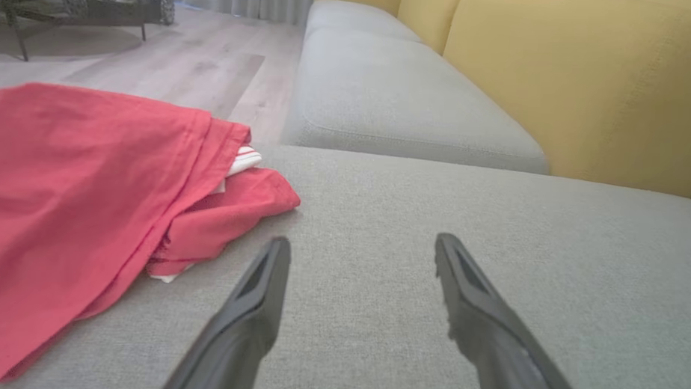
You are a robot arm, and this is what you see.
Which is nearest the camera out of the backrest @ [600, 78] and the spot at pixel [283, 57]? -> backrest @ [600, 78]
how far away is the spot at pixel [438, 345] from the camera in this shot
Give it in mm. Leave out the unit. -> 265
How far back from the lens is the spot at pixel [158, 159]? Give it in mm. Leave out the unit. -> 287
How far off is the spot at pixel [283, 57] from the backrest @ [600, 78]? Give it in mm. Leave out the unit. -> 1763
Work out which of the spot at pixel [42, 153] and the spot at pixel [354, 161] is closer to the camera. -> spot at pixel [42, 153]
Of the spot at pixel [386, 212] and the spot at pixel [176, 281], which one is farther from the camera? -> spot at pixel [386, 212]
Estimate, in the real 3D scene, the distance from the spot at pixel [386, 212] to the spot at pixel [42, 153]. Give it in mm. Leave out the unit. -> 286
